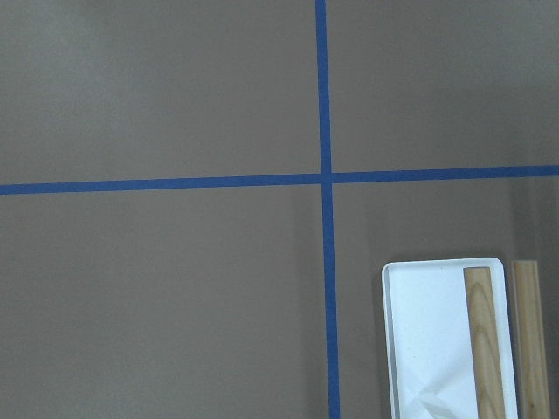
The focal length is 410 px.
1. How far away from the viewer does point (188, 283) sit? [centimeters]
The depth is 38.5 centimeters.
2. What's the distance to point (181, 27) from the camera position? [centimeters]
Its depth is about 40.9 centimeters.
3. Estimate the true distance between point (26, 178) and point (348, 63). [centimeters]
About 33.8 centimeters, straight-line.
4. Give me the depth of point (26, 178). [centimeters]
Roughly 40.5 centimeters from the viewpoint.
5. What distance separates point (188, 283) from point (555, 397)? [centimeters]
Close to 34.4 centimeters.
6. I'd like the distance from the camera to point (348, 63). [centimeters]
It's roughly 39.4 centimeters from the lens.
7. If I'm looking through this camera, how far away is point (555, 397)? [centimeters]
It's roughly 35.3 centimeters from the lens.
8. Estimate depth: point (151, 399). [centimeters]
About 37.7 centimeters from the camera.
